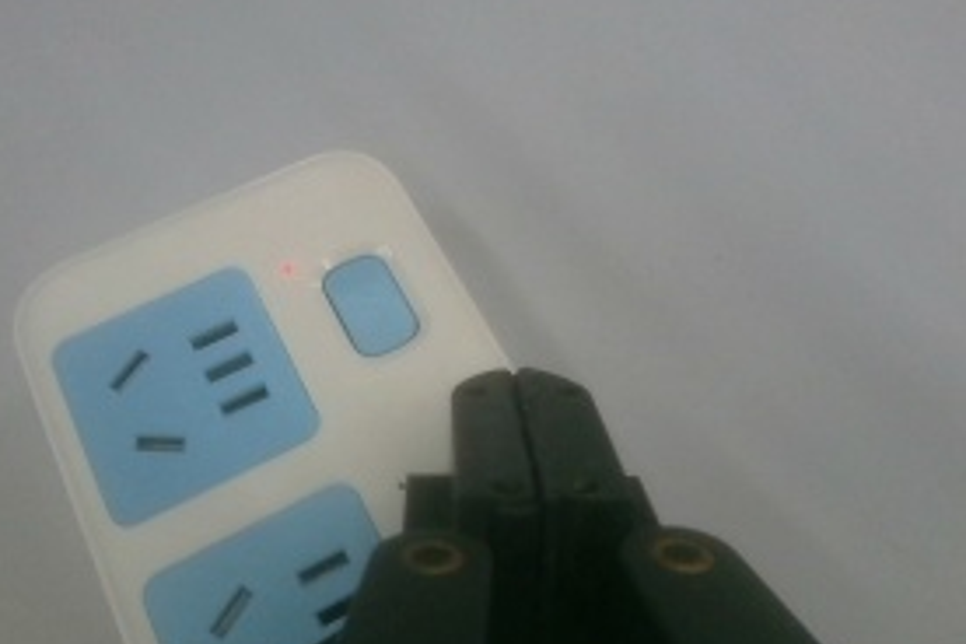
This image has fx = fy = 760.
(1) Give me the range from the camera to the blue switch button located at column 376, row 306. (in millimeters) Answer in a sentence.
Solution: In this image, the depth of the blue switch button located at column 376, row 306 is roughly 127 mm.
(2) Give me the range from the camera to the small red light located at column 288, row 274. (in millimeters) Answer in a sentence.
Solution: In this image, the depth of the small red light located at column 288, row 274 is roughly 129 mm.
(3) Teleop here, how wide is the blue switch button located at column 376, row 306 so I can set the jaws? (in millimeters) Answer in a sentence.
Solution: The estimated width of the blue switch button located at column 376, row 306 is 12 mm.
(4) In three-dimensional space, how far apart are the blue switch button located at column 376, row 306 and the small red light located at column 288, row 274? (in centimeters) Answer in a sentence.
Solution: As the crow flies, the blue switch button located at column 376, row 306 to the small red light located at column 288, row 274 is 1.6 cm.
